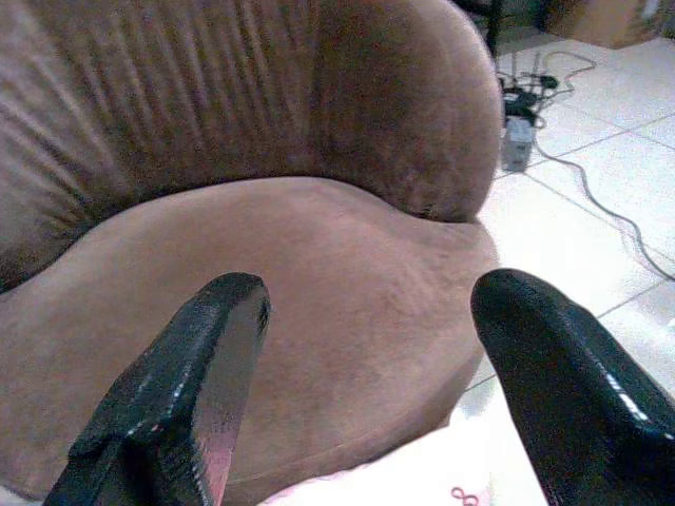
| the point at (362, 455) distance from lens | 18.3 inches |
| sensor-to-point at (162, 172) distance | 29.5 inches |
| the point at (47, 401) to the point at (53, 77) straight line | 18.4 inches |
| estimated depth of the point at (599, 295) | 40.7 inches |
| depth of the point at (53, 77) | 25.1 inches |
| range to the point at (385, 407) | 18.4 inches |
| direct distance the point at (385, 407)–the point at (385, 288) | 5.8 inches |
